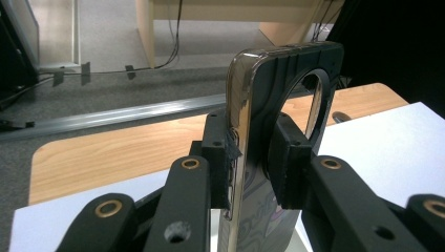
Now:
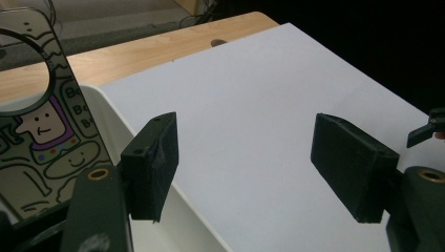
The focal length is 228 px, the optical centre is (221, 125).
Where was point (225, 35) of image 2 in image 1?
[346, 107]
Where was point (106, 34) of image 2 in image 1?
[210, 69]
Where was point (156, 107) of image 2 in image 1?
hidden
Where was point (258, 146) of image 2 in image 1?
out of view
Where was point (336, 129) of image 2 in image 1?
on the gripper
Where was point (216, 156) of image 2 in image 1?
out of view
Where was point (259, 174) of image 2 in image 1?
out of view
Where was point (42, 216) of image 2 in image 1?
on the gripper
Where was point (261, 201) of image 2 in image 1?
out of view
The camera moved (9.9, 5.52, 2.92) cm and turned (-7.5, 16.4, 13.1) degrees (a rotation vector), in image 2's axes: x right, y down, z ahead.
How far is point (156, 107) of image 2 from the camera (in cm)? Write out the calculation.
In image 1: hidden, so can't triangulate
Depth by eye ~ 32.4 cm
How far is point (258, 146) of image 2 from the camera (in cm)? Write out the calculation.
In image 1: out of view, so can't triangulate
Depth by eye ~ 32.7 cm
